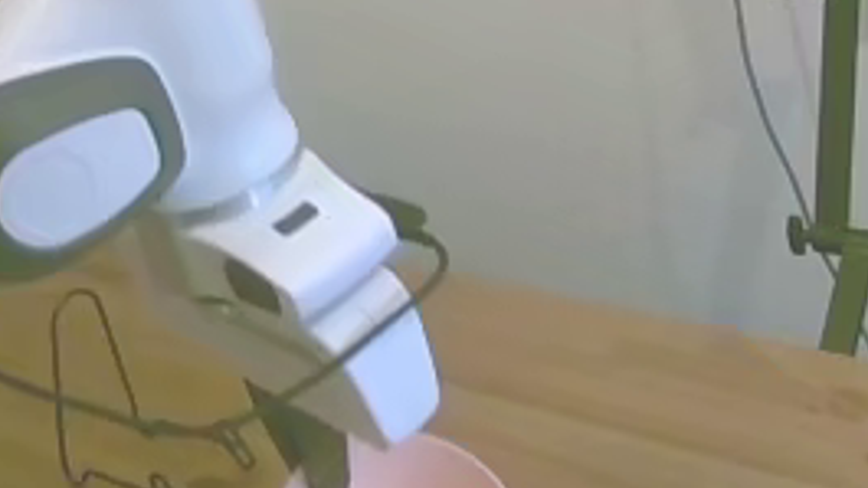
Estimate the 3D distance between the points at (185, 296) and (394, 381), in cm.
14.0
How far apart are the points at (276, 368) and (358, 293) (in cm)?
8.3
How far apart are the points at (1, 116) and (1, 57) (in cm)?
2.8
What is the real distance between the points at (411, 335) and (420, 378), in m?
0.021
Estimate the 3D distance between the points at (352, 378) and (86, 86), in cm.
17.2
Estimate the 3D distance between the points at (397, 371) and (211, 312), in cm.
11.9
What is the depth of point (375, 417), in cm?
55.8
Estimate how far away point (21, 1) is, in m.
0.515
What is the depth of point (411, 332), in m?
0.565
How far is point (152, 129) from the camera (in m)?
0.517
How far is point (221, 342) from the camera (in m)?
0.649
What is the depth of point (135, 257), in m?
0.679
